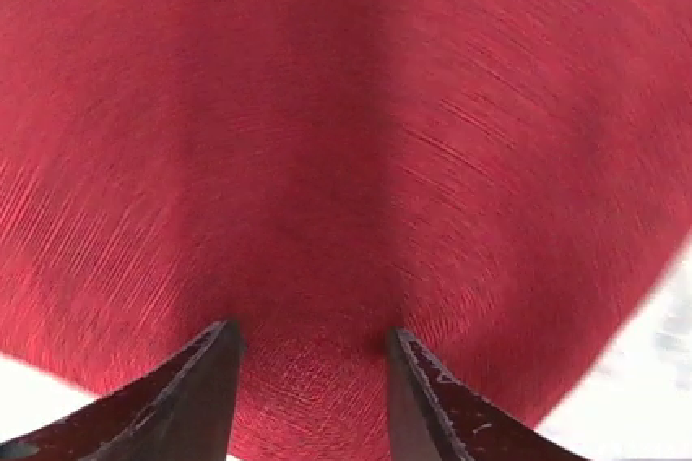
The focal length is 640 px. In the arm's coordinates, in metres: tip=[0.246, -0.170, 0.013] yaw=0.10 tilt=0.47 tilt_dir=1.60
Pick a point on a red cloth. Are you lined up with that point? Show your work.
Red cloth: at (328, 107)
Spot straight below the gripper: (310, 330)
Gap right in the image ≈ 0.003 m
Gap up in the image ≈ 0.053 m
Image right, in the arm's axes = (cos(yaw), sin(yaw)) = (cos(0.10), sin(0.10)) = (0.995, 0.100)
Image up, in the arm's axes = (-sin(yaw), cos(yaw)) = (-0.100, 0.995)
Move = gap right × image right + gap up × image up = 0.003 × (0.995, 0.100) + 0.053 × (-0.100, 0.995) = (-0.002, 0.053) m
Goal = tip + move = (0.246, -0.170) + (-0.002, 0.053) = (0.244, -0.117) m
Length of the move = √((-0.002)² + 0.053²) = 0.053 m
Lined up (within 0.02 m)? 0.053 ≥ 0.02, so no
